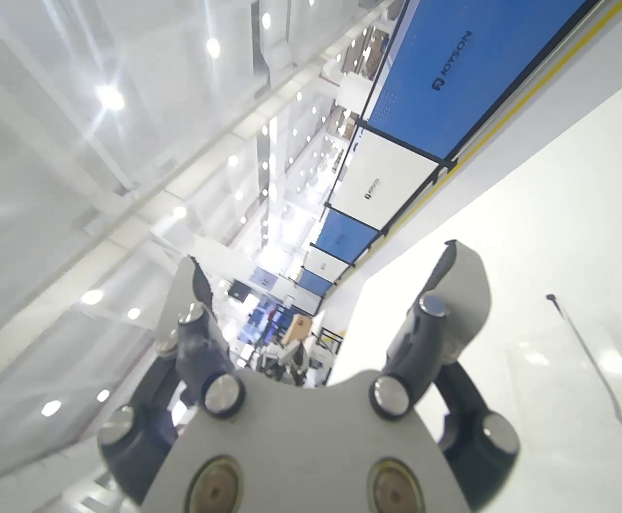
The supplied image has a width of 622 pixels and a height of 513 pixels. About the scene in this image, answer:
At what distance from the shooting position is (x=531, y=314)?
241mm

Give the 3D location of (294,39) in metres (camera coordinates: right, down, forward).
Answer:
(-0.608, -3.918, 4.212)

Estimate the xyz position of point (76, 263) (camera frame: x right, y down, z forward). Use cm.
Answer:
(-317.9, 29.6, 275.2)

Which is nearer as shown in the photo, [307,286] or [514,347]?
[514,347]

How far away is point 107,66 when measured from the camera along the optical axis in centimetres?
230.3

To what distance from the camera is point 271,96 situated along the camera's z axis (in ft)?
13.99

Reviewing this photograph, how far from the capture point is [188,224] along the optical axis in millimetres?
4037

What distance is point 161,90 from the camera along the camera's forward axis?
2.85 m

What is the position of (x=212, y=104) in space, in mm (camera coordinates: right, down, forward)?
(-1867, -2242, 3559)

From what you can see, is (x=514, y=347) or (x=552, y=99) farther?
(x=552, y=99)

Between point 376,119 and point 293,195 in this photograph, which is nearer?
point 376,119

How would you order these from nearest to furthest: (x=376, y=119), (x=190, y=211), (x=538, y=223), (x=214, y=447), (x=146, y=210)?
(x=214, y=447), (x=538, y=223), (x=376, y=119), (x=146, y=210), (x=190, y=211)

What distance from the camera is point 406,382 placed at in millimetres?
62

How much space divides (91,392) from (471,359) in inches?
245.79

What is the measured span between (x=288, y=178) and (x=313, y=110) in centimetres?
173.9

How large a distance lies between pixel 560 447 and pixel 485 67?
1.81 m

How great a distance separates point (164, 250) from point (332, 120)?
4.70 m

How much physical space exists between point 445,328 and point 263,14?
515.1cm

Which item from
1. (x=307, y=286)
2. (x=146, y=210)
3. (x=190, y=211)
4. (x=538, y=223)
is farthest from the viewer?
(x=307, y=286)

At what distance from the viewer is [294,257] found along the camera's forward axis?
19.958 ft

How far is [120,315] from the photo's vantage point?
375.4 cm

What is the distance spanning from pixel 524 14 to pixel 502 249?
58.40 inches

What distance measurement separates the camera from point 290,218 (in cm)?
603.9
